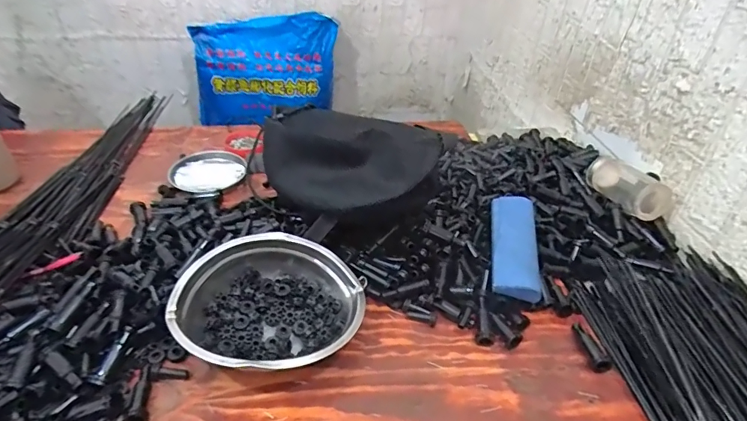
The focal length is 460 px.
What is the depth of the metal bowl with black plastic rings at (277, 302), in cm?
55.2
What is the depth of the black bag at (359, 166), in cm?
65.6
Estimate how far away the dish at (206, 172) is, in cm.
85.4
